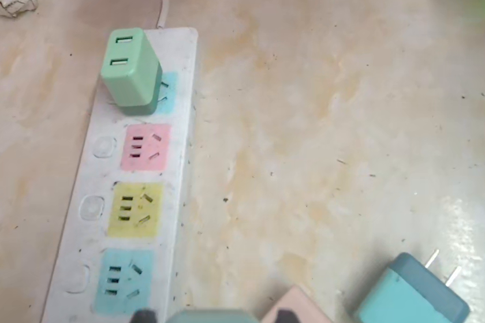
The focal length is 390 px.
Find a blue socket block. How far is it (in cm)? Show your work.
Pixel: (127, 265)
Opposite edges: (98, 280), (150, 285)
Size in the image = √((150 − 98)² + (285 − 280)²) = 52 px
True size ≈ 3.3 cm
Distance from the camera = focal length × true size / size in the image = 390 × 3.3 / 52 = 24.8 cm
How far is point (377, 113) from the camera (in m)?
0.29
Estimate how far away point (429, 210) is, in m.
0.25
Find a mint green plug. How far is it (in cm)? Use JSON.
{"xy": [131, 65], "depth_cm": 25.1}
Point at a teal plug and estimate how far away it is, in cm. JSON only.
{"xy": [412, 312], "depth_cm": 20.6}
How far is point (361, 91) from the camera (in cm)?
29.9
